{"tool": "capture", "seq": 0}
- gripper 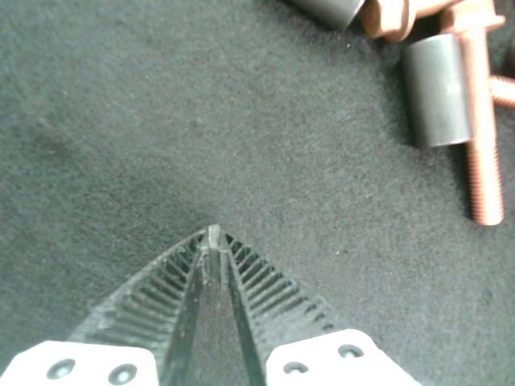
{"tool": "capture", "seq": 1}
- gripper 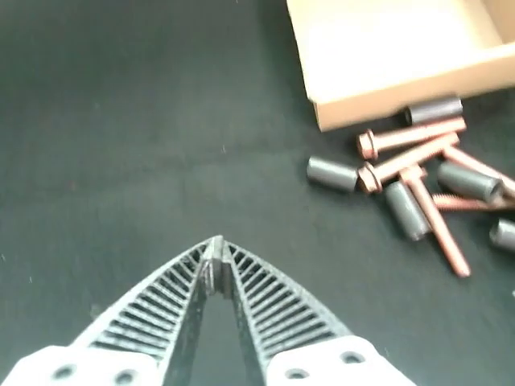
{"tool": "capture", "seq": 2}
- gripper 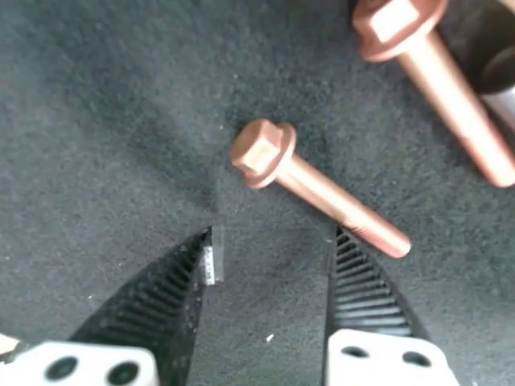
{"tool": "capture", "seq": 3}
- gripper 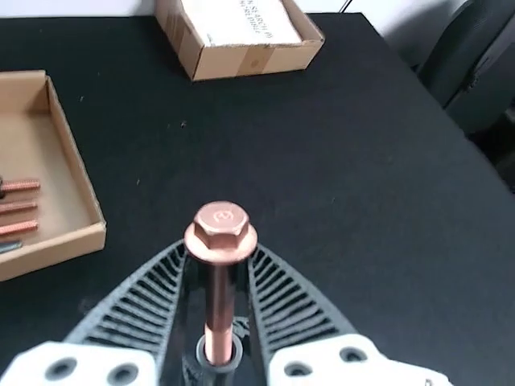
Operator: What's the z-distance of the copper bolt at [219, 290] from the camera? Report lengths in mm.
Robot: 117 millimeters
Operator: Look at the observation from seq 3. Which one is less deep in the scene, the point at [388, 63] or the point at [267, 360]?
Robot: the point at [267, 360]
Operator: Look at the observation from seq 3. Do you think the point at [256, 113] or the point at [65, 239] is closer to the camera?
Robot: the point at [65, 239]
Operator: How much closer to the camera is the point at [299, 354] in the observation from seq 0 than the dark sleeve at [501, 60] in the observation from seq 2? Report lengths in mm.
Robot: 21 millimeters
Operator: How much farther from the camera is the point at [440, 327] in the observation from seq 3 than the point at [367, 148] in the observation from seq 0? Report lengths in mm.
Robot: 234 millimeters
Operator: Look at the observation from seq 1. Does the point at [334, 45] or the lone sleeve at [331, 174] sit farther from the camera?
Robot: the point at [334, 45]
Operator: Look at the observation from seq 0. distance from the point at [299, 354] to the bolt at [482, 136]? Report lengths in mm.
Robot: 92 millimeters
